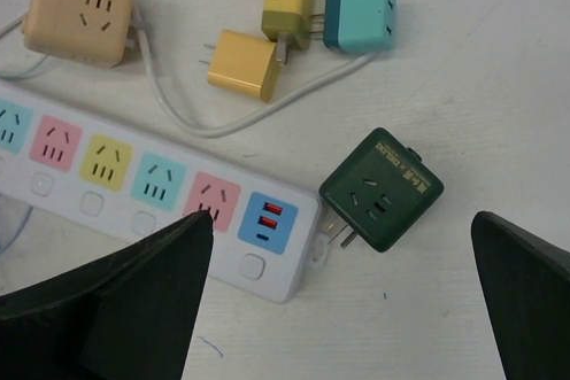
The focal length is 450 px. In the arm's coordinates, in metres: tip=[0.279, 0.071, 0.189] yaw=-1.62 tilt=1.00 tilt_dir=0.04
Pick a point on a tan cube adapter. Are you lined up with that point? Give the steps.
Tan cube adapter: pixel (81, 10)
Going straight down, the gripper lands at: (372, 221)
Offset right in the picture ≈ -0.189 m
Offset up in the picture ≈ 0.138 m
Picture right, in the arm's axes = (cos(yaw), sin(yaw)) = (cos(-1.62), sin(-1.62)) = (-0.049, -0.999)
Picture up, in the arm's axes = (-sin(yaw), cos(yaw)) = (0.999, -0.049)
Move = offset right × picture right + offset up × picture up = -0.189 × (-0.049, -0.999) + 0.138 × (0.999, -0.049) = (0.147, 0.182) m
Target = tip + move = (0.279, 0.071) + (0.147, 0.182) = (0.426, 0.253) m
Distance to move = √(0.147² + 0.182²) = 0.234 m
Lined up (within 0.02 m)? 0.234 ≥ 0.02, so no
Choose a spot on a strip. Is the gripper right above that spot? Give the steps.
Strip: pixel (225, 212)
Going straight down, the gripper lands at: (372, 221)
Offset right in the picture ≈ -0.100 m
Offset up in the picture ≈ 0.006 m
Picture right, in the arm's axes = (cos(yaw), sin(yaw)) = (cos(-1.62), sin(-1.62)) = (-0.049, -0.999)
Picture up, in the arm's axes = (-sin(yaw), cos(yaw)) = (0.999, -0.049)
Move = offset right × picture right + offset up × picture up = -0.100 × (-0.049, -0.999) + 0.006 × (0.999, -0.049) = (0.011, 0.100) m
Target = tip + move = (0.279, 0.071) + (0.011, 0.100) = (0.290, 0.171) m
Distance to move = √(0.011² + 0.100²) = 0.101 m
Lined up (within 0.02 m)? 0.101 ≥ 0.02, so no
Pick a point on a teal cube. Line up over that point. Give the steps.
Teal cube: pixel (360, 20)
Going straight down, the gripper lands at: (372, 221)
Offset right in the picture ≈ -0.008 m
Offset up in the picture ≈ 0.132 m
Picture right, in the arm's axes = (cos(yaw), sin(yaw)) = (cos(-1.62), sin(-1.62)) = (-0.049, -0.999)
Picture up, in the arm's axes = (-sin(yaw), cos(yaw)) = (0.999, -0.049)
Move = offset right × picture right + offset up × picture up = -0.008 × (-0.049, -0.999) + 0.132 × (0.999, -0.049) = (0.132, 0.002) m
Target = tip + move = (0.279, 0.071) + (0.132, 0.002) = (0.411, 0.073) m
Distance to move = √(0.132² + 0.002²) = 0.132 m
Lined up before moving (within 0.02 m)? 0.132 ≥ 0.02, so no
